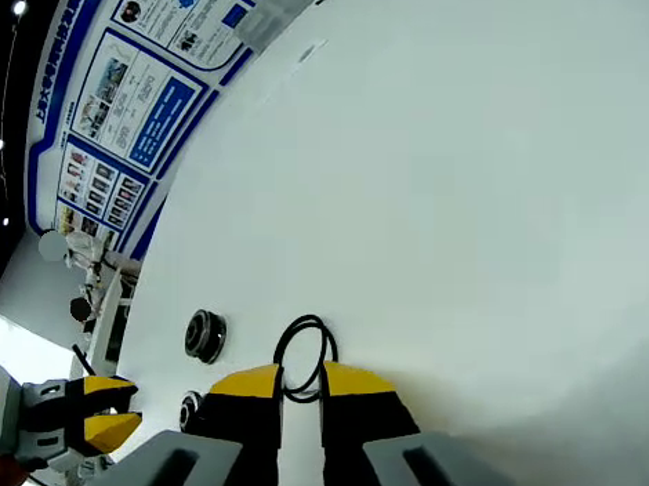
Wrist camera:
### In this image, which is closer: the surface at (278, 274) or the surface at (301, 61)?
The surface at (278, 274), I think.

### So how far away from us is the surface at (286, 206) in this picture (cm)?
That's 22.9 centimetres.

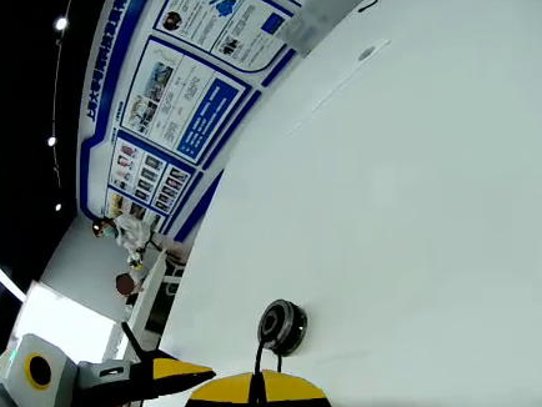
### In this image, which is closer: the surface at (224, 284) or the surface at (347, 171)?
The surface at (347, 171), I think.

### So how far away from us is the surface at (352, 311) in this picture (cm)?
That's 15.6 centimetres.

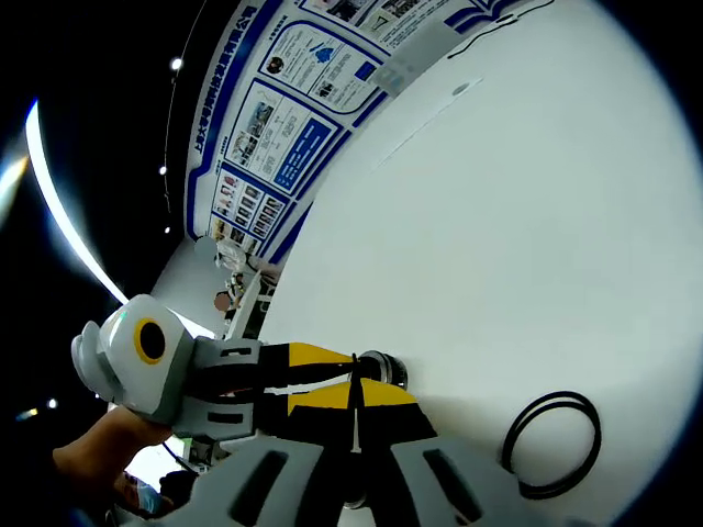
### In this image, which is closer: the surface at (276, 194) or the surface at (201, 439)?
The surface at (201, 439), I think.

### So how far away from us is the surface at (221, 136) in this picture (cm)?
That's 201.6 centimetres.

